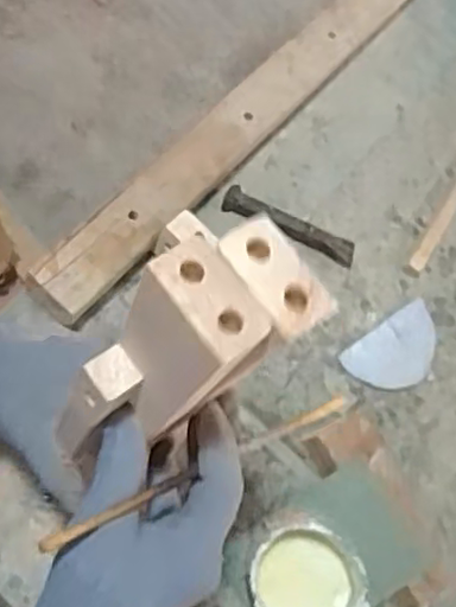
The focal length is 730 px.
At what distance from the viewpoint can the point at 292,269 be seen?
0.300 metres

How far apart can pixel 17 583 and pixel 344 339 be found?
1.202 ft

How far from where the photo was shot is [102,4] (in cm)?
182.8

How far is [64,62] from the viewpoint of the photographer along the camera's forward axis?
1742mm

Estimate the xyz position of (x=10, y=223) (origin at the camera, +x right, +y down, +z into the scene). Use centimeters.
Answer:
(-42.6, -15.6, 138.1)

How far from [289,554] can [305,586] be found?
0.99 inches

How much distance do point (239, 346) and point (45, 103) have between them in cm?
155.5

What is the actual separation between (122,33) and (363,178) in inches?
47.47

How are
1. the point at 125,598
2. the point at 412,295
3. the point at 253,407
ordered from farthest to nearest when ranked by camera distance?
the point at 412,295
the point at 253,407
the point at 125,598

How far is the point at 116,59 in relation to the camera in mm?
1770

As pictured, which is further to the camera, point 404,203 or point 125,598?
point 404,203

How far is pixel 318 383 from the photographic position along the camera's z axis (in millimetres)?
723

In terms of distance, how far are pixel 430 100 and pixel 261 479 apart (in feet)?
1.656

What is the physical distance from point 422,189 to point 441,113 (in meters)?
0.118

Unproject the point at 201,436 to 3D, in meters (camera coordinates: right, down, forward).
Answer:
(-0.015, 0.064, 0.382)

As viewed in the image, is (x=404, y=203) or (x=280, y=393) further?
(x=404, y=203)

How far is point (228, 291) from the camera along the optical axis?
0.290 m

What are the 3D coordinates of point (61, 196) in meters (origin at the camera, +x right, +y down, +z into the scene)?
(-0.369, -0.238, 1.574)

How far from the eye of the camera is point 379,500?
2.162 feet

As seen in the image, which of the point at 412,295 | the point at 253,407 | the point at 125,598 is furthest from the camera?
the point at 412,295

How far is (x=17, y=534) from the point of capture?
591mm

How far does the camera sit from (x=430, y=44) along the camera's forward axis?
942mm

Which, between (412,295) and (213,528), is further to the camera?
(412,295)
